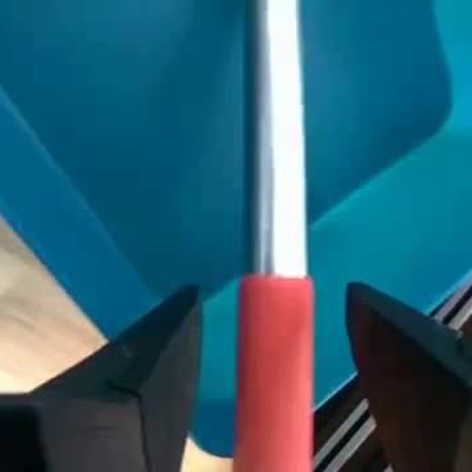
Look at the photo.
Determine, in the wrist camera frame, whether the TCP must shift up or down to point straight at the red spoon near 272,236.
up
